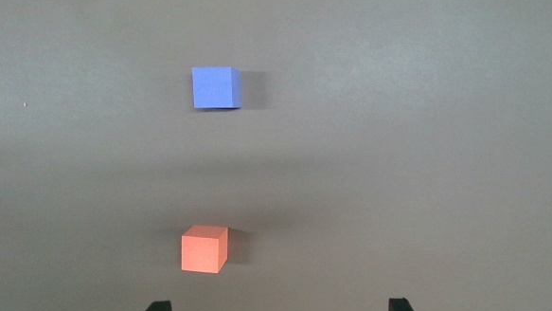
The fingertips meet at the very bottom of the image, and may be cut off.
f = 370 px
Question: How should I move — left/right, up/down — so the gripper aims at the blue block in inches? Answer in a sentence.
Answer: That's 4.5 inches to the left and 5.7 inches up.

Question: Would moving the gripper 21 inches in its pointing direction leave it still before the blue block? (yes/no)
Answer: no

